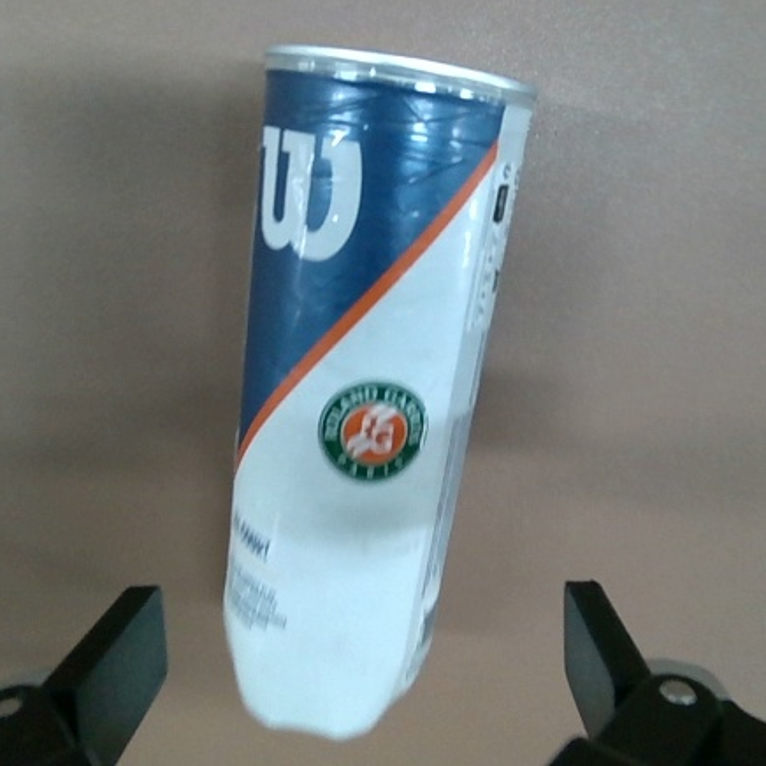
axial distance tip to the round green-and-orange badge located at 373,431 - 2.5 cm.
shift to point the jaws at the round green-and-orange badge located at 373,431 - Right: 0.1 cm, up: 3.4 cm.
